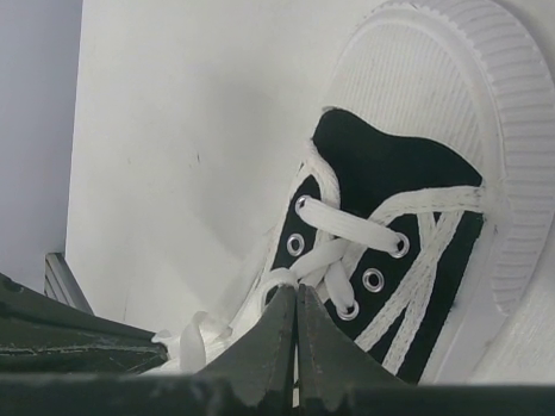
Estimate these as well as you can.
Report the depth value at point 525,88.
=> 141 mm
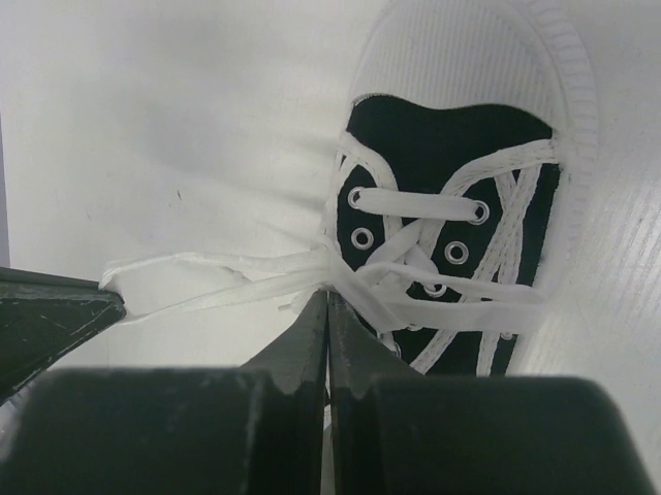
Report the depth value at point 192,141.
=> 266 mm
